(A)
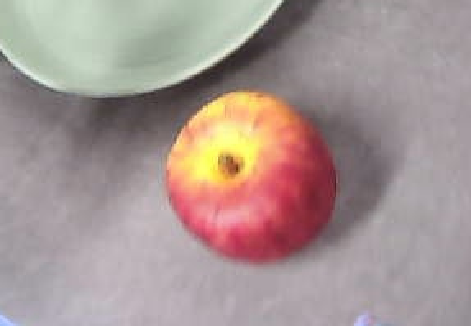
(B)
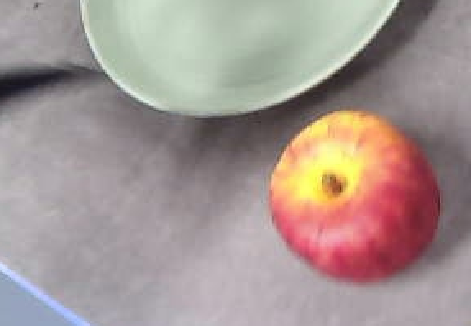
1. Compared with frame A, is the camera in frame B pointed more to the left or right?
Left
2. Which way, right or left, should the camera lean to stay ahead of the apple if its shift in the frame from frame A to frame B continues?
Right
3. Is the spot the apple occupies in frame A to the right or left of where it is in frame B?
Left
